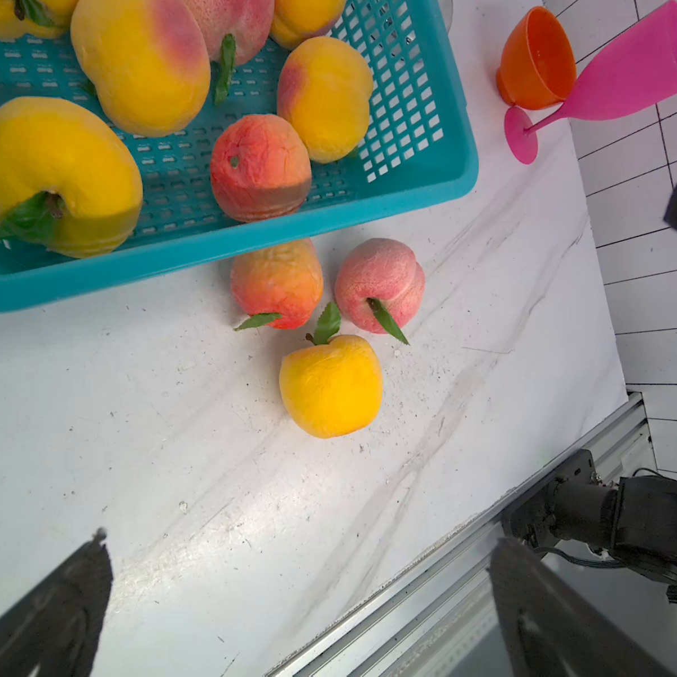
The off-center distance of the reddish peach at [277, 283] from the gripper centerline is 0.6 cm left.
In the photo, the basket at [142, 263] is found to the left of the gripper.
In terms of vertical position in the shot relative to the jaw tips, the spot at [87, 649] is further down.
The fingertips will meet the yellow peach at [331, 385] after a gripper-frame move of 2.9 cm right, 5.2 cm down and 15.1 cm forward.
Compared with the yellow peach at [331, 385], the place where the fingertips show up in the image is lower.
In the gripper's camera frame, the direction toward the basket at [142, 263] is up.
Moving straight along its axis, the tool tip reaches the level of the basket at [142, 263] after 10.4 cm.
